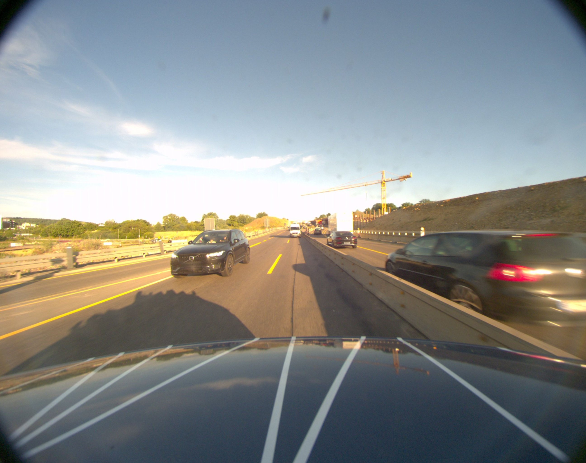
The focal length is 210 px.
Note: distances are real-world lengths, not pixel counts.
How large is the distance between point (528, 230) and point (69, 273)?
27462 mm

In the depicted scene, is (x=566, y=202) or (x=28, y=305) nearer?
(x=28, y=305)

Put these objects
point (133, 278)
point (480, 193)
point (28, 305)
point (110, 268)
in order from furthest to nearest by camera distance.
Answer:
point (480, 193)
point (110, 268)
point (133, 278)
point (28, 305)

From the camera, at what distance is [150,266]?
11475 mm

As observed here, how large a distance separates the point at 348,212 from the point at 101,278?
2721 cm

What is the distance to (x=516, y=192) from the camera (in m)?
19.9

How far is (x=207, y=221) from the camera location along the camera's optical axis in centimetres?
2542

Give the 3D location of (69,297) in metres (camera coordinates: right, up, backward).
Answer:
(-6.55, -1.85, -6.01)

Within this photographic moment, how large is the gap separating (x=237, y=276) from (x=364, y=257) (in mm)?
7172

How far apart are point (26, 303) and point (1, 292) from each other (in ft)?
9.71

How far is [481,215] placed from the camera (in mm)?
19944

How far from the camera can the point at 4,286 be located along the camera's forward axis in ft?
25.6

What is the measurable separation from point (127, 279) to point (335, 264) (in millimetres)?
8546

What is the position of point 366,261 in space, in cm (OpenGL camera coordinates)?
(359, -138, -1027)

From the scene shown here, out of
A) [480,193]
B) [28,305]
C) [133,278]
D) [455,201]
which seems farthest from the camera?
[455,201]

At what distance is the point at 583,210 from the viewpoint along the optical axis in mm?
13010

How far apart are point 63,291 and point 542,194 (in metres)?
30.2

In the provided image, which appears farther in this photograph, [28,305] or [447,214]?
[447,214]

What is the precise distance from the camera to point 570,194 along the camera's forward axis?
591 inches

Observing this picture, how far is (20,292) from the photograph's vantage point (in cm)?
689

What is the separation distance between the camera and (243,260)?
30.9 ft

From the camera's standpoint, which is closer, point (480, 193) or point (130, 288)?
point (130, 288)

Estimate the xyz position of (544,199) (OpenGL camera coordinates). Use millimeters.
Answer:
(19931, 2741, -16361)
